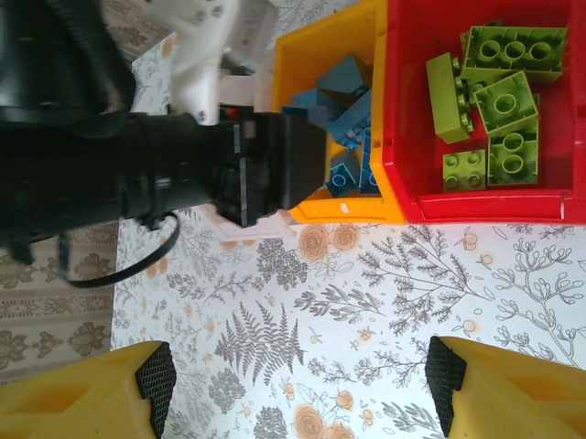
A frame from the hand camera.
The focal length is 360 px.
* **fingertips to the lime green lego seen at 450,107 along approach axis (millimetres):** 214
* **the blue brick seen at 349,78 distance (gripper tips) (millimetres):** 305
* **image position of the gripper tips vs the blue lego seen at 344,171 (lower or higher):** lower
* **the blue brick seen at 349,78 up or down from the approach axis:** up
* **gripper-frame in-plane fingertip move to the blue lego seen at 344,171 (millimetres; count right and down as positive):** +49, +35
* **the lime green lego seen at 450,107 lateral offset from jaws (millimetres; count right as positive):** +120
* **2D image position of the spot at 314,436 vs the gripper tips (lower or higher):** lower
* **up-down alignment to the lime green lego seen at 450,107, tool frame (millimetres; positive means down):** -34
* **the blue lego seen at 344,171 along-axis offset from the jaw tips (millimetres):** 269
